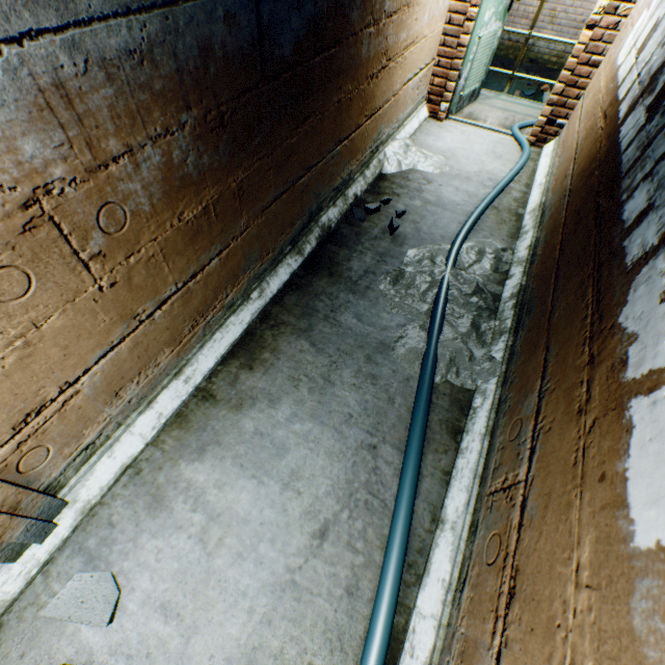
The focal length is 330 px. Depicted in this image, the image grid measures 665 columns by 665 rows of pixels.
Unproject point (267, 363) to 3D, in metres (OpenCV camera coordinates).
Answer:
(-0.42, 0.20, 2.14)

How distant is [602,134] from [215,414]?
10.1ft

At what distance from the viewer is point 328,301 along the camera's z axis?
97.7 inches

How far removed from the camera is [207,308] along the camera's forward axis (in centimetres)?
193

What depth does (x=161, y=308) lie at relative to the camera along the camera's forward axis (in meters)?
1.59

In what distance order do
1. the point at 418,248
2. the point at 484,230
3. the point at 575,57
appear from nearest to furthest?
the point at 418,248 < the point at 484,230 < the point at 575,57

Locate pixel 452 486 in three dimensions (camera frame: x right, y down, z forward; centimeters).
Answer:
(62, 80, 173)

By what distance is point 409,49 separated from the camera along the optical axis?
3.14 m

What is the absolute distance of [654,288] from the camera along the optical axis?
3.24 feet

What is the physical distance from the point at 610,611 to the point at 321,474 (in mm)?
1278

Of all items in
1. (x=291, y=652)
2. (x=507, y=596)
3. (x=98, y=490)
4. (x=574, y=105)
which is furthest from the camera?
(x=574, y=105)

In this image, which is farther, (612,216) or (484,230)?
(484,230)

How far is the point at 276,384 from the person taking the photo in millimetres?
2057

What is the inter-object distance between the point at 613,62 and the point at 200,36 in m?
3.57

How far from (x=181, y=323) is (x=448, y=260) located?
205 centimetres

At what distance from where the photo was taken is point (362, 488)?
1.74 meters

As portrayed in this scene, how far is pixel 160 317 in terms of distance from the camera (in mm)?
1613

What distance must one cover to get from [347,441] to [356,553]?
1.74 feet

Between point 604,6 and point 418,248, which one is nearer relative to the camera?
point 418,248

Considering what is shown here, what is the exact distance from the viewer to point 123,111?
3.52 feet

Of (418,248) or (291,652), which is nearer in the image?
(291,652)

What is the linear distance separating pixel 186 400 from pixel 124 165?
1.27m

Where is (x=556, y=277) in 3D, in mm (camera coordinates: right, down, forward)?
(1250, -305, 1856)
